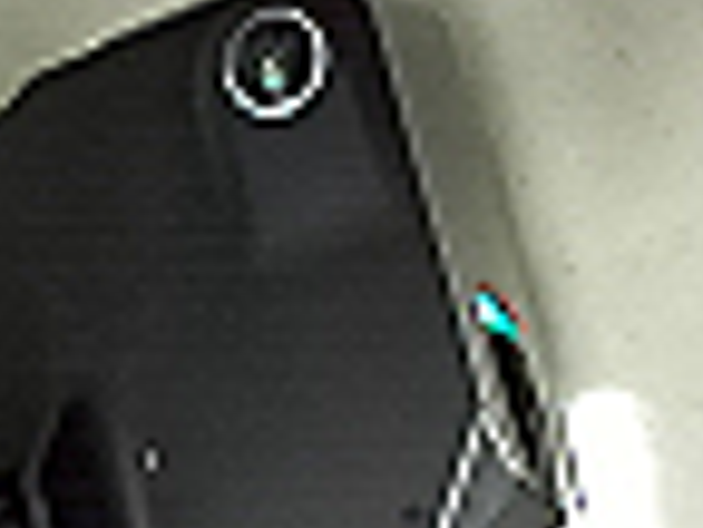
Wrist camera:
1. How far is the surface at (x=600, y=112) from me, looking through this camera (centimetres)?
69.2
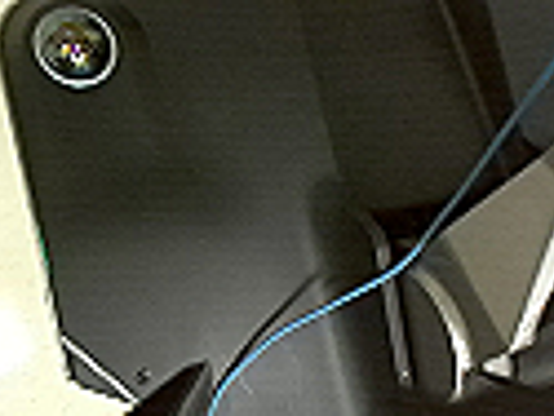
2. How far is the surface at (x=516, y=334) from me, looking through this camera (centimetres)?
22.3
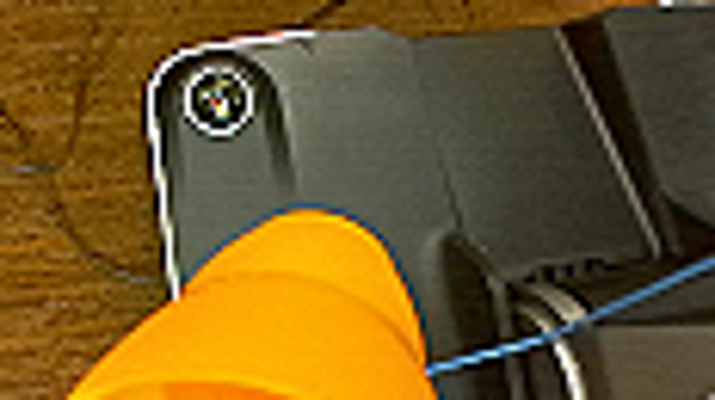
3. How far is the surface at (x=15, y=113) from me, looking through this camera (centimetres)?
67.2
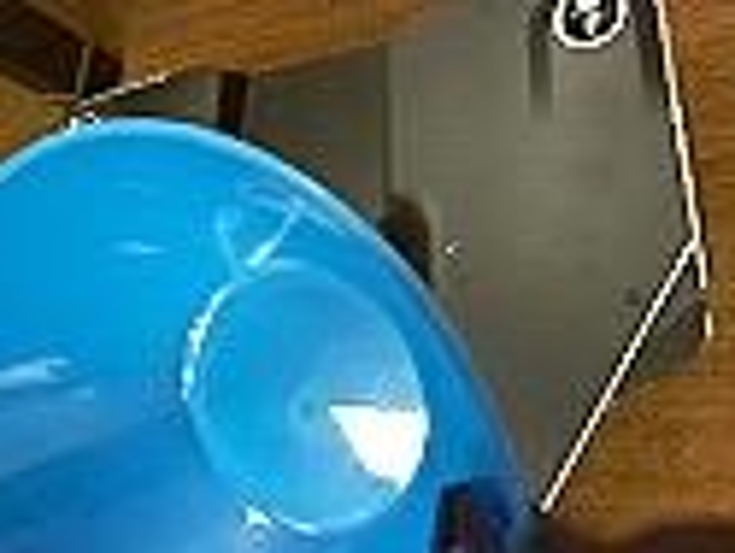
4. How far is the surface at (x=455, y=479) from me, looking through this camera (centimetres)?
13.4
